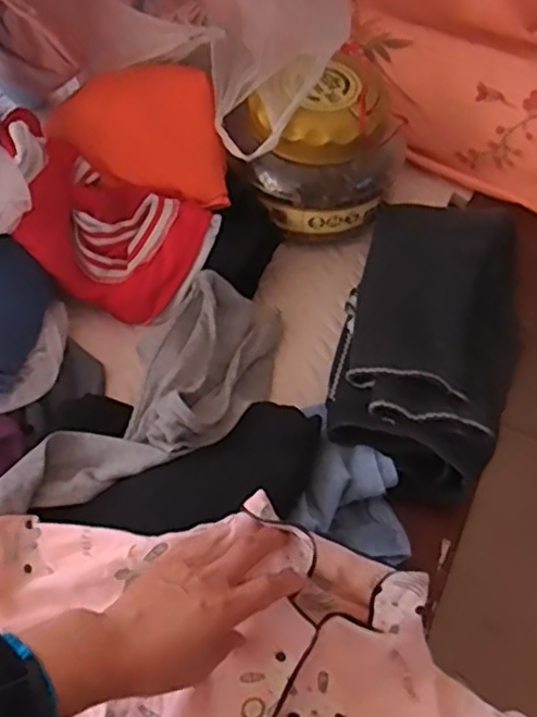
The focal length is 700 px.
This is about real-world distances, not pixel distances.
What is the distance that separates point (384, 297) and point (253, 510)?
0.26 meters

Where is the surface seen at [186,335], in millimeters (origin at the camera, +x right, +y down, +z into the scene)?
(-79, -22, 675)

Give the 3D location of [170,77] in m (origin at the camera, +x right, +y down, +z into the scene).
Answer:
(-0.101, -0.288, 0.728)

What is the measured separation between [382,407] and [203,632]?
10.14 inches

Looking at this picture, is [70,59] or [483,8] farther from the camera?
[483,8]

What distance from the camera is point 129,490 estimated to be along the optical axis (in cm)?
58.5

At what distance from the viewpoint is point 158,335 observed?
0.68 metres

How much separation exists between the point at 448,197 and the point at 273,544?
0.52 m

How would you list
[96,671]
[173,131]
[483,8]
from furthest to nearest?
[483,8] > [173,131] > [96,671]

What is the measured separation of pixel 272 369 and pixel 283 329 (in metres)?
0.05

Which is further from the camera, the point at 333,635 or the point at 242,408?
the point at 242,408

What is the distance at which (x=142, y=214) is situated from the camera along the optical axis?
2.321 ft

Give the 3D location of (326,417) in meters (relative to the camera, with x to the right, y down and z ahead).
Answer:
(0.052, 0.053, 0.622)

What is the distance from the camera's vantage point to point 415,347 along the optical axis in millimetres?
655

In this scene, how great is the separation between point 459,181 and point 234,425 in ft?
1.45

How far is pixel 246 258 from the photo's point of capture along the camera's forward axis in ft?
2.37

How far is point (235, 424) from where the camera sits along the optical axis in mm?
621

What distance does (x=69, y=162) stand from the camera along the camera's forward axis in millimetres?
683

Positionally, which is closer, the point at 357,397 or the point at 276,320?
the point at 357,397

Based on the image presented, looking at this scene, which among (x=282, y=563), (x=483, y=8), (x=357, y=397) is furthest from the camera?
(x=483, y=8)

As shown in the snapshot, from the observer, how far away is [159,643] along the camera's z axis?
420mm

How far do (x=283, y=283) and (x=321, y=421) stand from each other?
215 mm

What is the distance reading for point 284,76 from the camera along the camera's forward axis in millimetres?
719
